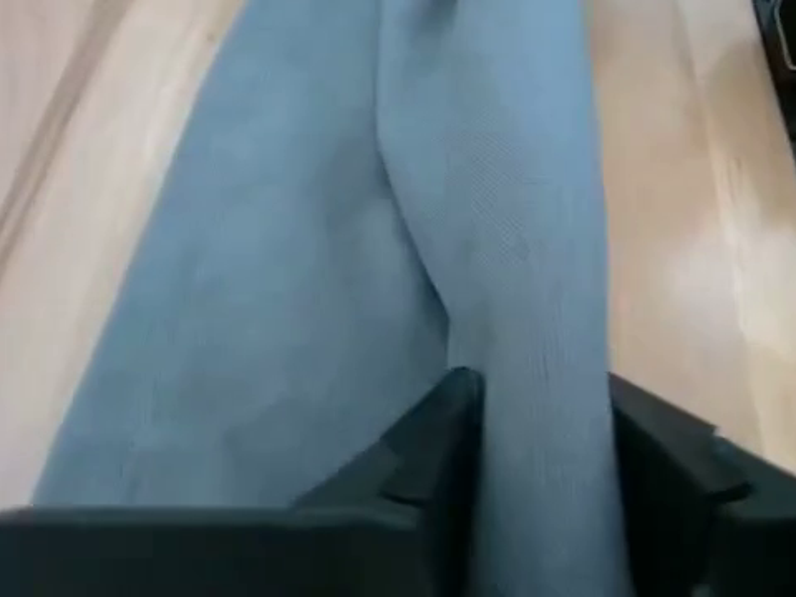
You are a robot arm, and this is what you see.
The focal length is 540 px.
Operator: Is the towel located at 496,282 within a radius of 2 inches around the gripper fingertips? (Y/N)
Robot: Y
